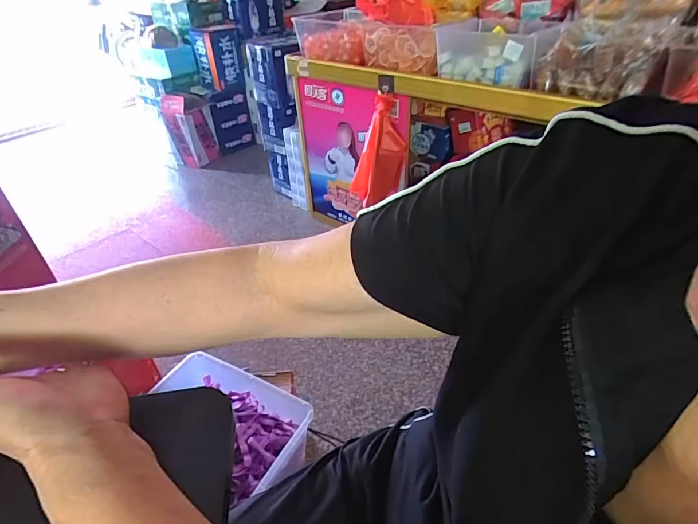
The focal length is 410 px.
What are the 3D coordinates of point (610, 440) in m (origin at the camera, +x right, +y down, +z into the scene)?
(0.107, 0.073, 0.166)

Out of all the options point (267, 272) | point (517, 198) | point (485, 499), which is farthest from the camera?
point (267, 272)

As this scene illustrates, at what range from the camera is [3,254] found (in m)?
0.511

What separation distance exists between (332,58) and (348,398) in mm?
1325

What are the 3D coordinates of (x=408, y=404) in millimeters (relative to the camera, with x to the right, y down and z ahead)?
(175, 421, 1198)

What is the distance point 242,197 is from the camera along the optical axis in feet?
7.591

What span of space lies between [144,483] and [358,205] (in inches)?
64.68

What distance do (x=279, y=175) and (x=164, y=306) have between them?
207.3cm

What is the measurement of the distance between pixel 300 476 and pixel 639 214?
41.6 cm

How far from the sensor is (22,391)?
237 millimetres

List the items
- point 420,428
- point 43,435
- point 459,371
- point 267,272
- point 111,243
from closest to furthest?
point 43,435 → point 459,371 → point 267,272 → point 420,428 → point 111,243

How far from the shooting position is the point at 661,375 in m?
0.160

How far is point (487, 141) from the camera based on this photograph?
2.186m

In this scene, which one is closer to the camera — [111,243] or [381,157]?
[381,157]

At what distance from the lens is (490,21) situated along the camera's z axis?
1.493 meters

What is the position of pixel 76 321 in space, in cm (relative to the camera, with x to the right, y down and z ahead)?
(-19.6, 4.3, 29.2)

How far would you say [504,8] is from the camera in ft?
4.809

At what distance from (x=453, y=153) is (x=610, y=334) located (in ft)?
7.207

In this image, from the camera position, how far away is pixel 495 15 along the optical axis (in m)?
1.483

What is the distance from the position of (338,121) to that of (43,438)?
5.438ft

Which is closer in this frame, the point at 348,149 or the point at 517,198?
the point at 517,198

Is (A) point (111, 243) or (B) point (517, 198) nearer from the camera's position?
(B) point (517, 198)

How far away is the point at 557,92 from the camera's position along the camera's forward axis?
3.688 feet
